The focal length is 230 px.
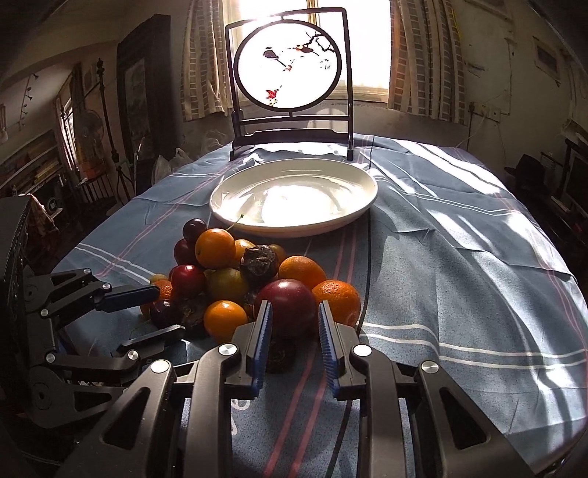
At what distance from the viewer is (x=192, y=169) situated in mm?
548

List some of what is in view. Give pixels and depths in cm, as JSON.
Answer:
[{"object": "dark stand", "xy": [290, 70], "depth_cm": 48.1}, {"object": "striped blue cloth", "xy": [459, 257], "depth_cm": 20.4}, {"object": "red plum", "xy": [289, 307], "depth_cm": 13.6}]

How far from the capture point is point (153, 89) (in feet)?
3.61

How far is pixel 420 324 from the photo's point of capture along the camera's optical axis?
0.489 feet

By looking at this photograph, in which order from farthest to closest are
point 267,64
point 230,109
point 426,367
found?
1. point 230,109
2. point 267,64
3. point 426,367

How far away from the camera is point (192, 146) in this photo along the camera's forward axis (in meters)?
1.39

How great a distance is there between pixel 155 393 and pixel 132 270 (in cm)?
27.0

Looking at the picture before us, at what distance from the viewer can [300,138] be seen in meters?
0.60

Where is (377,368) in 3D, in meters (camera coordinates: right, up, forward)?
(0.028, -0.041, 0.067)

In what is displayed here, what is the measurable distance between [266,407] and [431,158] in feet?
2.33

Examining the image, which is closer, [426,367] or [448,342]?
[426,367]

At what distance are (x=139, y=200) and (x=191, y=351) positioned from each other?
0.45 metres

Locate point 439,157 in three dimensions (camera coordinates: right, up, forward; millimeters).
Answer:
(447, 289, 559)

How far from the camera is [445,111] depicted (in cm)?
77.1

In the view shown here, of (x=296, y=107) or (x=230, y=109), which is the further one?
(x=230, y=109)

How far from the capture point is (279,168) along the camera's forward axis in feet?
1.40

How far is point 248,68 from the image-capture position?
1.569ft

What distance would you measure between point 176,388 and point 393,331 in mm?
154
